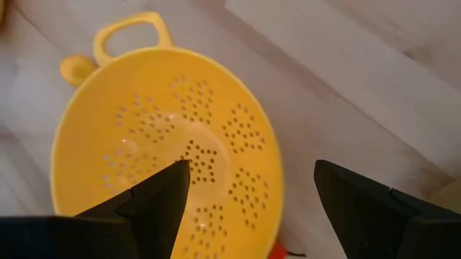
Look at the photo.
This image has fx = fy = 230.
For alignment with the yellow colander at (162, 108), the direction of travel is left.
In the gripper's forward direction, the gap from the tips to the yellow colander at (162, 108) measures 3 inches.
